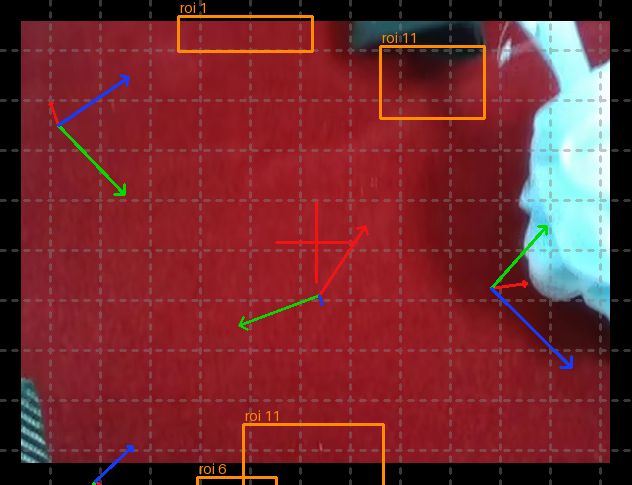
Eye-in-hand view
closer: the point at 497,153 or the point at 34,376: The point at 34,376
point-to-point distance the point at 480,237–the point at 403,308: 0.054 metres
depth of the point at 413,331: 0.390 metres
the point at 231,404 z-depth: 0.373 metres
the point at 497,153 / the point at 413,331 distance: 0.110 metres
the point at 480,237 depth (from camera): 0.416 metres
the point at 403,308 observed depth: 0.396 metres
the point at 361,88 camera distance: 0.464 metres
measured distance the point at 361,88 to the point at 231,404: 0.185 metres
